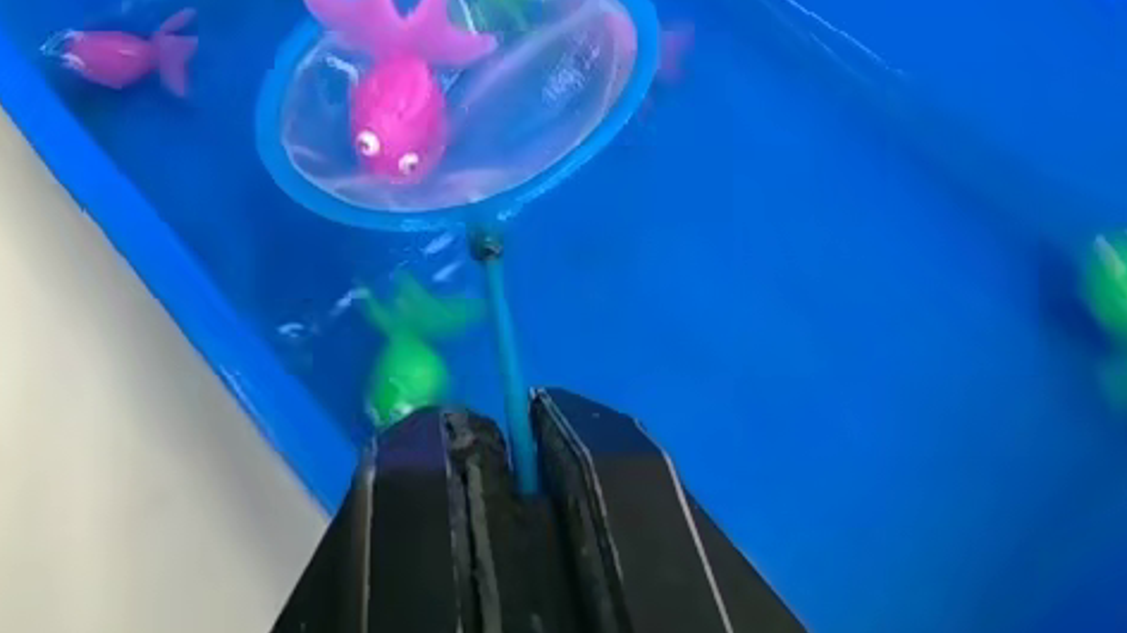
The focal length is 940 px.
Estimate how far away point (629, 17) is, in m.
0.174
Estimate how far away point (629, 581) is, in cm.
6.2
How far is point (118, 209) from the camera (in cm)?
18.7
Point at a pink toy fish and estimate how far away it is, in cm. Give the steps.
Position in the image: (397, 108)
Opposite edges: (357, 83), (492, 36)
Size in the image = √((492 - 357)² + (83 - 36)²) = 143 px
True size ≈ 2.8 cm
Distance = focal length × true size / size in the image = 940 × 2.8 / 143 = 18.4 cm
